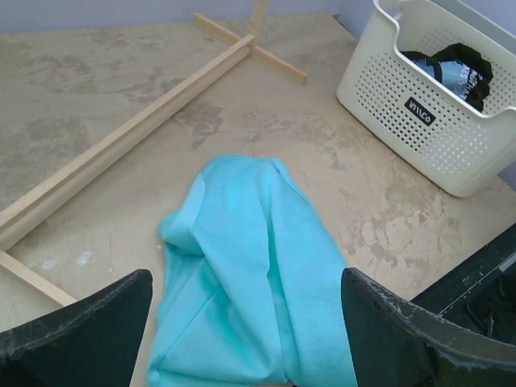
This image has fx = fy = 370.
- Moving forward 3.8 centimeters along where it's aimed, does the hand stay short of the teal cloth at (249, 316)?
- yes
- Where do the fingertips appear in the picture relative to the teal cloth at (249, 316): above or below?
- above
